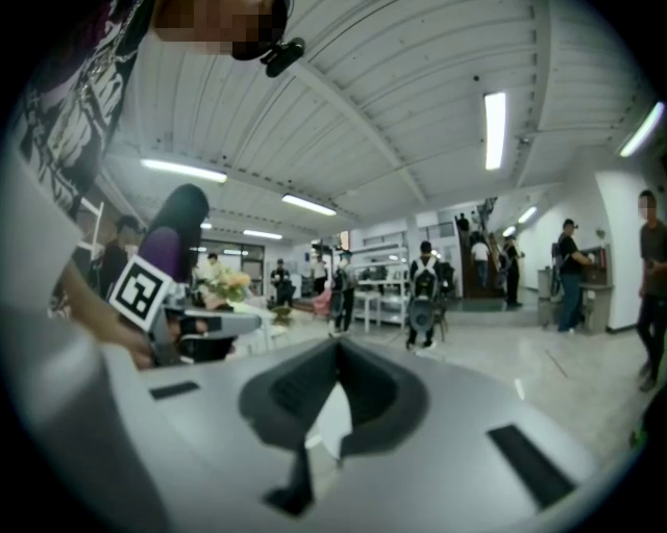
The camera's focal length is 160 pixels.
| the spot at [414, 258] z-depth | 344 cm |
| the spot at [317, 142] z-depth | 179 cm |
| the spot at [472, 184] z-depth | 247 cm |
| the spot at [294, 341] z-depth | 263 cm |
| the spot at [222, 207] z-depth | 333 cm |
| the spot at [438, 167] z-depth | 216 cm |
